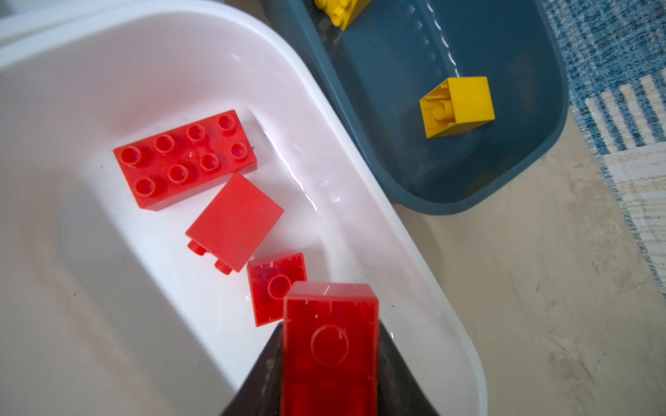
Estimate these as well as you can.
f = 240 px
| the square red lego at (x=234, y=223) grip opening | 3.3 centimetres |
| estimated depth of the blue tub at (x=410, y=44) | 19.9 centimetres |
